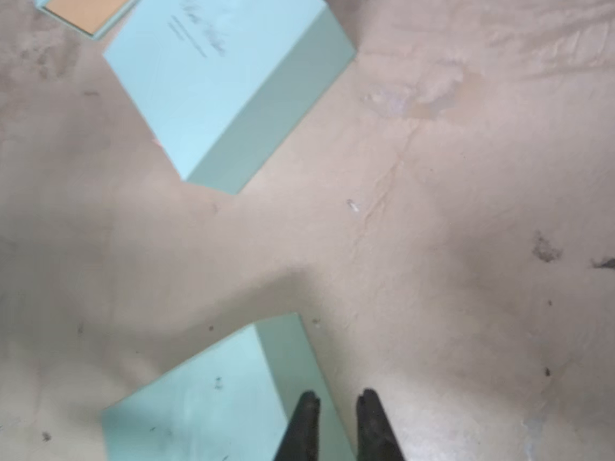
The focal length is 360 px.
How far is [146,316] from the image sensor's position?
0.22 metres

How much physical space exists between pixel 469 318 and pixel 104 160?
0.775ft

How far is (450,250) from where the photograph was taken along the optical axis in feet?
0.48

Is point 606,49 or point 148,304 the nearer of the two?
point 606,49

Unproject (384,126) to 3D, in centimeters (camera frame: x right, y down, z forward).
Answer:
(3.6, -4.5, 16.3)

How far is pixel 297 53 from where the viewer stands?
5.90 inches

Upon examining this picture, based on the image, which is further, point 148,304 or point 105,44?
point 105,44

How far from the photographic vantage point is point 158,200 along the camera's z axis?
0.727 ft

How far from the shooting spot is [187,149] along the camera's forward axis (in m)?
0.17

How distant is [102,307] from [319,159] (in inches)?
6.33

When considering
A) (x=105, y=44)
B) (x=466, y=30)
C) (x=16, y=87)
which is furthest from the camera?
(x=16, y=87)

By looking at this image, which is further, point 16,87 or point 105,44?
point 16,87

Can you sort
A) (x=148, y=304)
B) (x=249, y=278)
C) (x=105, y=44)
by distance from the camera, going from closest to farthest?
1. (x=249, y=278)
2. (x=148, y=304)
3. (x=105, y=44)

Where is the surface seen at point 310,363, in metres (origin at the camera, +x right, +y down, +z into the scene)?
(0.002, 0.054, 0.163)

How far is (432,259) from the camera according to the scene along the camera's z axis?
0.15 meters

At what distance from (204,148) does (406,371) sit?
12.3 centimetres

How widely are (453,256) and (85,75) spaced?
0.892 ft

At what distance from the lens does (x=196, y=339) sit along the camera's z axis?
7.84 inches

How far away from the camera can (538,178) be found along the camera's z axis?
5.25 inches

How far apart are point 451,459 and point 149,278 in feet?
0.58

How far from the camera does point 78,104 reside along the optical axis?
26.6cm

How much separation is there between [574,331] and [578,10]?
11.6 cm

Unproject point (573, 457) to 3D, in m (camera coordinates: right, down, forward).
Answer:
(0.093, 0.074, 0.122)
